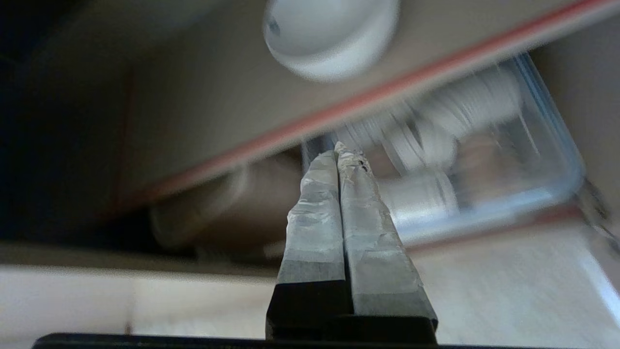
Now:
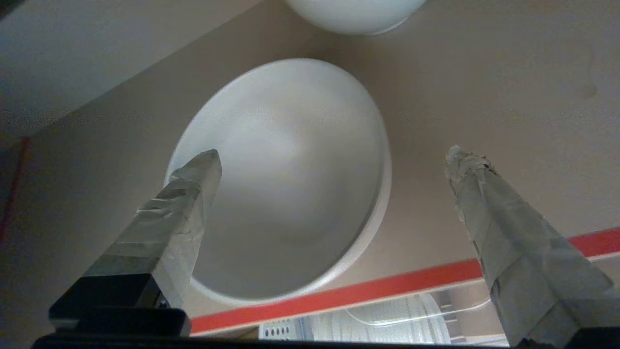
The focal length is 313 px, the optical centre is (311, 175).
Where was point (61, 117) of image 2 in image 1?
[157, 44]
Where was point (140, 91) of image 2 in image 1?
[219, 15]
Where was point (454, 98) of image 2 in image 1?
out of view
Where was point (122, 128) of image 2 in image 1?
[207, 41]
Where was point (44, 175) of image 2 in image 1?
[149, 85]
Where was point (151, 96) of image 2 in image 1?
[228, 16]
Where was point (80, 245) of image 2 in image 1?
[184, 120]
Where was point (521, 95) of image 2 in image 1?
out of view
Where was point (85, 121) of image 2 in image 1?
[177, 43]
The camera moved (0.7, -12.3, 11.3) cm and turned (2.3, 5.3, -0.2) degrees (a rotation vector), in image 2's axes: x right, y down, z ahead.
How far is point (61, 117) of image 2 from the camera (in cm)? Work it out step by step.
In image 1: (157, 44)
Lens distortion: small
Corrected for the turn = (157, 44) rotated by (-2.3, -5.3, 0.2) degrees = (123, 52)
Disparity in y = 52 - 117 = -65 px
Pixels from centre = 52 - 175 = -123 px
Depth = (focal length * move down - pixels from centre * move ahead) / disparity = (313 * (-12.3) - (-123) * 11.3) / (-65) = (-3849.9 - (-1389.9)) / (-65) = -2460 / (-65) = 37.8 cm
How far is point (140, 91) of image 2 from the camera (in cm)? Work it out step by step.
In image 1: (219, 15)
Lens distortion: small
Corrected for the turn = (219, 15) rotated by (-2.3, -5.3, 0.2) degrees = (189, 25)
Disparity in y = 25 - 91 = -66 px
Pixels from centre = 25 - 175 = -150 px
Depth = (focal length * move down - pixels from centre * move ahead) / disparity = (313 * (-12.3) - (-150) * 11.3) / (-66) = (-3849.9 - (-1695)) / (-66) = -2154.9 / (-66) = 32.6 cm
